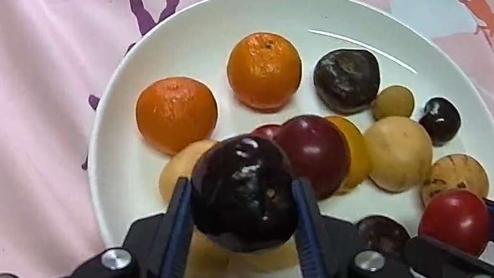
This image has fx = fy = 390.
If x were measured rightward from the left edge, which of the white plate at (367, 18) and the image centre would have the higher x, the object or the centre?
the object
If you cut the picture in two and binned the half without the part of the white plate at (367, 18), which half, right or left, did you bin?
left
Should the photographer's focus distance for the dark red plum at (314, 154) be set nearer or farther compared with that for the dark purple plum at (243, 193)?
farther
